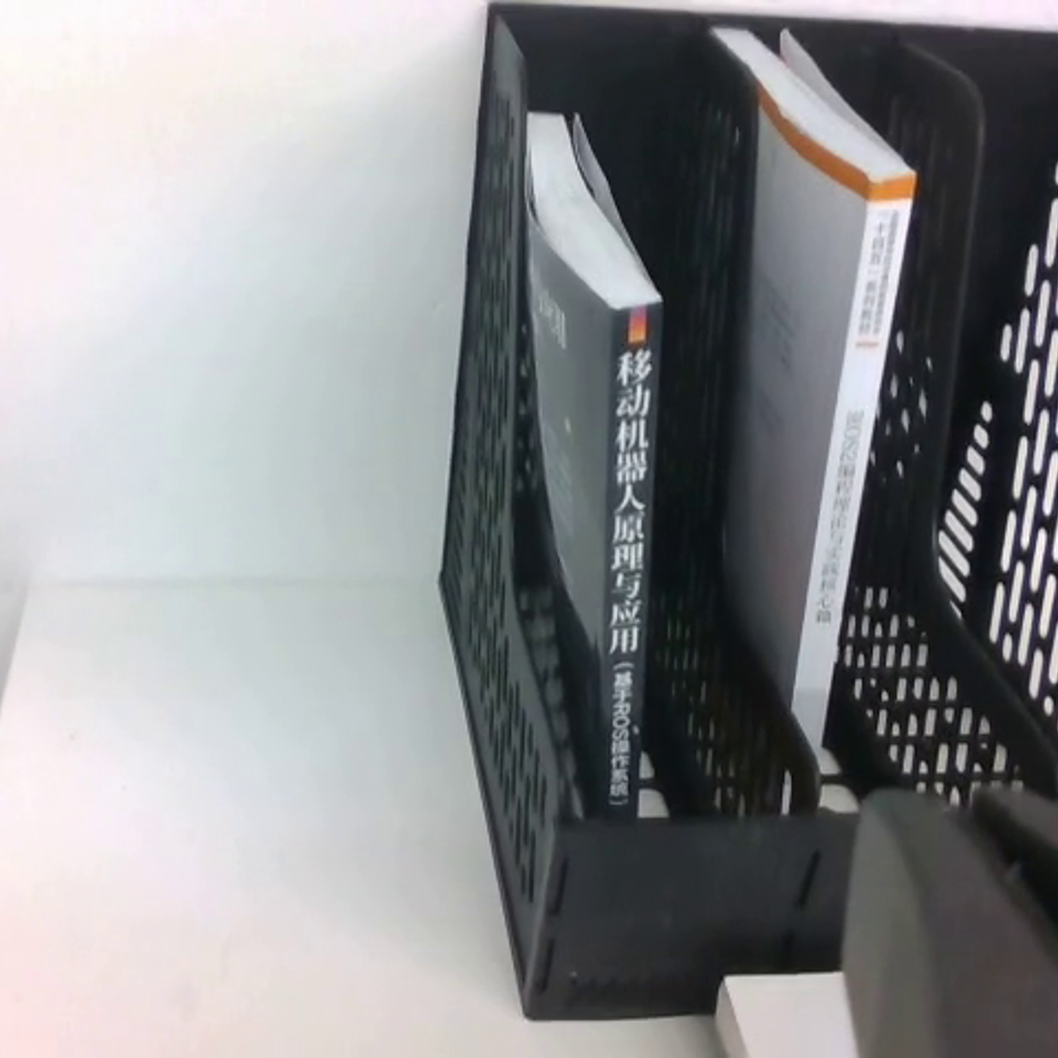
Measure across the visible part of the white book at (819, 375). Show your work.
Actual span ≈ 23.4 cm
Endpoints: (813, 63), (826, 702)
Span in the image = √((826 − 813)² + (702 − 63)²) = 639 px
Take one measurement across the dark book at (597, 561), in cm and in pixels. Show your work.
Actual span ≈ 22.6 cm
Endpoints: (593, 156), (600, 813)
Span in the image = √((600 − 593)² + (813 − 156)²) = 657 px
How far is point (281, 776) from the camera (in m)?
0.55
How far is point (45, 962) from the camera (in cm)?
46.7
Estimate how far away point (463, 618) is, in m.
0.60
